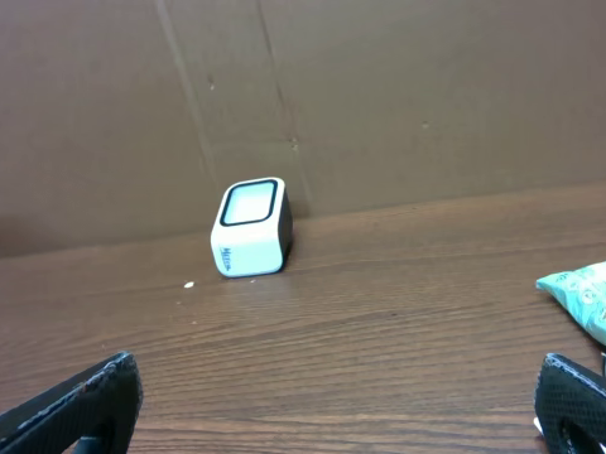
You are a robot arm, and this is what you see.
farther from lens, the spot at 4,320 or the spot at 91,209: The spot at 91,209
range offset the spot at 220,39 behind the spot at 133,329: 3.4 inches
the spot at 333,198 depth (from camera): 25.1 inches
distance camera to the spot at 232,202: 22.1 inches
